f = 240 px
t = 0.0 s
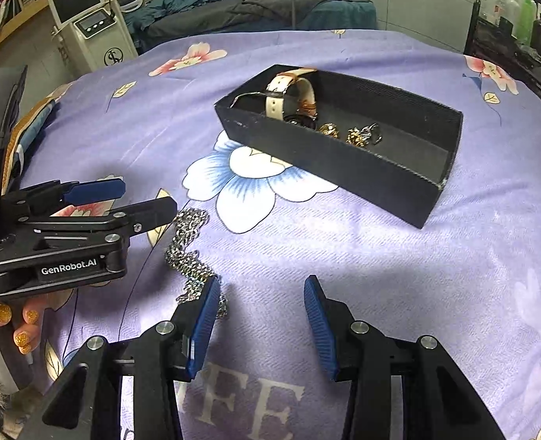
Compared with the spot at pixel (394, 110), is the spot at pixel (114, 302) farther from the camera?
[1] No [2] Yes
1
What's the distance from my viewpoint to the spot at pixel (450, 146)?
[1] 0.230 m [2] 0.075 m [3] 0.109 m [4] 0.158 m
4
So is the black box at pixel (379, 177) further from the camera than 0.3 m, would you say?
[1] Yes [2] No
2
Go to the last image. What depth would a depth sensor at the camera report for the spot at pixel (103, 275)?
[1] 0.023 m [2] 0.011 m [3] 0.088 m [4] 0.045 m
3
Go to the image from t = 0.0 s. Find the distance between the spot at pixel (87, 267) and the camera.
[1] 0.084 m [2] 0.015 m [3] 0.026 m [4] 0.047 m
1
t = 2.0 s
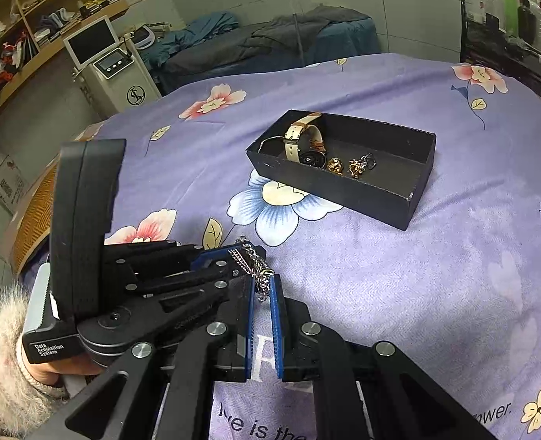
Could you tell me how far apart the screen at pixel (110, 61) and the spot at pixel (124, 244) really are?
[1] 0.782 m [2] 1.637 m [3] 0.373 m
2
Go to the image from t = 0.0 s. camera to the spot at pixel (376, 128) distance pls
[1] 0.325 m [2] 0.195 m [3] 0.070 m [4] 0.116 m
2
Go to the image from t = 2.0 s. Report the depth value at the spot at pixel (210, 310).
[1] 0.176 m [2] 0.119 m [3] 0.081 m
2
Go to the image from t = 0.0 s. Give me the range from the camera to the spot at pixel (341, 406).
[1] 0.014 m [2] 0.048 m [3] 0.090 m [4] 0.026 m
3
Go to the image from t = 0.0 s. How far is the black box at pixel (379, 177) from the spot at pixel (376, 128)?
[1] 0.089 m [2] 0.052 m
1
